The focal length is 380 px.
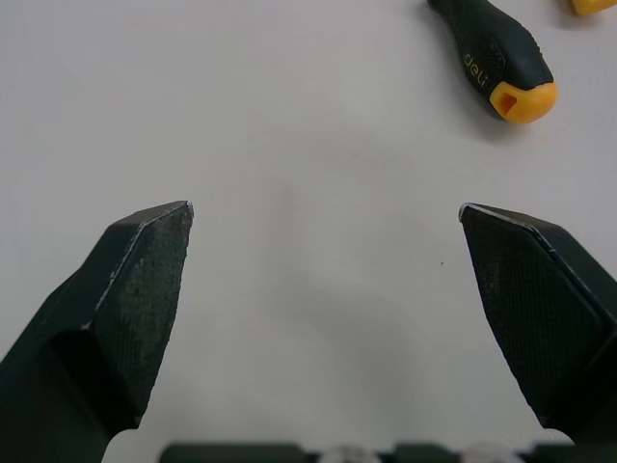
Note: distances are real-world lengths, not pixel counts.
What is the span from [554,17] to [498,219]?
154 mm

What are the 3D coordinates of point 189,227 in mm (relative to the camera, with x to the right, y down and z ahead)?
(-30, -1, 97)

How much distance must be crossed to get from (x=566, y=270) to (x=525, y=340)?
0.02m

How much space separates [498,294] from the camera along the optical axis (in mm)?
80

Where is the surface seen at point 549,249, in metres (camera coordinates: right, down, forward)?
(0.042, 0.003, 0.066)

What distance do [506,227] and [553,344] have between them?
24mm

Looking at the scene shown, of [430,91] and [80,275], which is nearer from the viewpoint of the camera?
[80,275]

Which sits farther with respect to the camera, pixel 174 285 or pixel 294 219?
pixel 294 219

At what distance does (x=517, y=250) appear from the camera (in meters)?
0.07

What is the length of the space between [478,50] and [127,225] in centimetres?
17.4

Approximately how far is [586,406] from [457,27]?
7.22 inches

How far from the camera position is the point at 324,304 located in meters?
0.13

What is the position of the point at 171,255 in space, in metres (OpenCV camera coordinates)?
(-0.030, 0.005, 0.083)

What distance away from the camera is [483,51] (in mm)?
172

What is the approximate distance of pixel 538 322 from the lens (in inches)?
2.66

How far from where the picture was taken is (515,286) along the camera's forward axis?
7.4cm

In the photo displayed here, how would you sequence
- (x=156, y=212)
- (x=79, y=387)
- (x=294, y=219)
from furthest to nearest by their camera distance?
1. (x=294, y=219)
2. (x=156, y=212)
3. (x=79, y=387)

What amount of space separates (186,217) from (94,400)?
0.149ft

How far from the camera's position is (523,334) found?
7.1 cm

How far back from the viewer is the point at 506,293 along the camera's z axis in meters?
0.08

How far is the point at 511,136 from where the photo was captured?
0.518ft

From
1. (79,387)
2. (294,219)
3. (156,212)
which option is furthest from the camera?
(294,219)

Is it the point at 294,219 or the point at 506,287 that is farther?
the point at 294,219
